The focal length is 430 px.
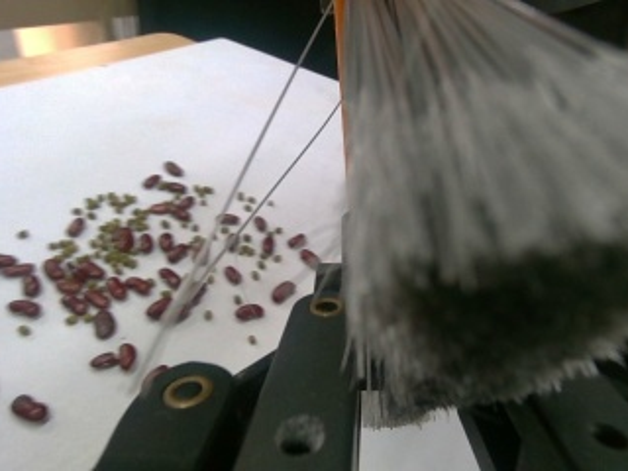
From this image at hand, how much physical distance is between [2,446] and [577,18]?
255mm

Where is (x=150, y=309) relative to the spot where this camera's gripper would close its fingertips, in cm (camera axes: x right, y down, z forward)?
(-10.4, 3.7, 11.9)

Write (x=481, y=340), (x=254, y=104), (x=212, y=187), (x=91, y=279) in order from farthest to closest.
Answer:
1. (x=254, y=104)
2. (x=212, y=187)
3. (x=91, y=279)
4. (x=481, y=340)

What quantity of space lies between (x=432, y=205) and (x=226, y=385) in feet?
0.134

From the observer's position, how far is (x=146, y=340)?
22.0 centimetres

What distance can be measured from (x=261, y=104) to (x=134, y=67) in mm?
153

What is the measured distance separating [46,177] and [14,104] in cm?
12.2

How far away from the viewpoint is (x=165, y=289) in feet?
0.808

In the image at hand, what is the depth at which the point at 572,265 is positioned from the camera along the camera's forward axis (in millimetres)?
39

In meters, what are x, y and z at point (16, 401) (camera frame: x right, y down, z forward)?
(-0.122, 0.069, 0.185)

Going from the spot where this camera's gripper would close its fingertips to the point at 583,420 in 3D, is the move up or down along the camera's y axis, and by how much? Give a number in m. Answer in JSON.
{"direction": "down", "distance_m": 0.022}

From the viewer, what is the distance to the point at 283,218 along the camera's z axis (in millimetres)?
314

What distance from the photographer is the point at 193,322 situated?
0.761ft

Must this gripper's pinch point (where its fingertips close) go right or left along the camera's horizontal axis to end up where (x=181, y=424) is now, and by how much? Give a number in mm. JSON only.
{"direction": "left", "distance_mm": 36}

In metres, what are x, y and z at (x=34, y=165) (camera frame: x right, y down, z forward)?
(-0.199, -0.050, 0.319)

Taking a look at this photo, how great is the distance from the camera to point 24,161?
32.0 cm

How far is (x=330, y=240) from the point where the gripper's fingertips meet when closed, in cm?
19.2

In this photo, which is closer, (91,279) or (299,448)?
(299,448)

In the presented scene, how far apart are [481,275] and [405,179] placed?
0.014 metres

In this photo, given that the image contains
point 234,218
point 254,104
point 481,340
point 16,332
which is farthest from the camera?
point 254,104

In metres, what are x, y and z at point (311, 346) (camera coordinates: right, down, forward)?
(0.000, 0.018, 0.070)

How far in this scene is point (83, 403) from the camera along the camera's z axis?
0.192m

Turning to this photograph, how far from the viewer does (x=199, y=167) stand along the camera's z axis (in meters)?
0.349

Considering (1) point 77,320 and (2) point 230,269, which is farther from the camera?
(2) point 230,269

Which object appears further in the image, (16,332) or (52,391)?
(16,332)

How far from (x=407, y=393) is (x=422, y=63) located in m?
0.043

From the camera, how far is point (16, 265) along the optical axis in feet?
0.791
